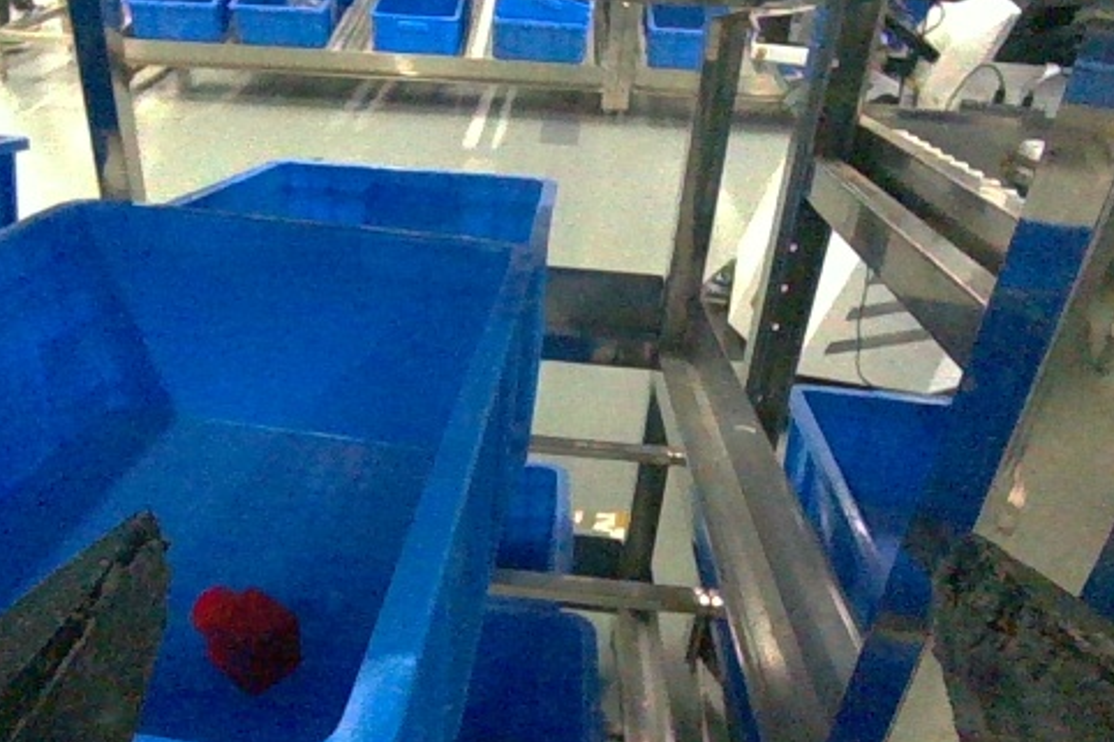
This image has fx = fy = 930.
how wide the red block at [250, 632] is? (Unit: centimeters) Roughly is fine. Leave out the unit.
4
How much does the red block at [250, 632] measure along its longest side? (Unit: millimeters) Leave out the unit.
59
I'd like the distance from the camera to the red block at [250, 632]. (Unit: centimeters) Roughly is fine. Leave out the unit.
45
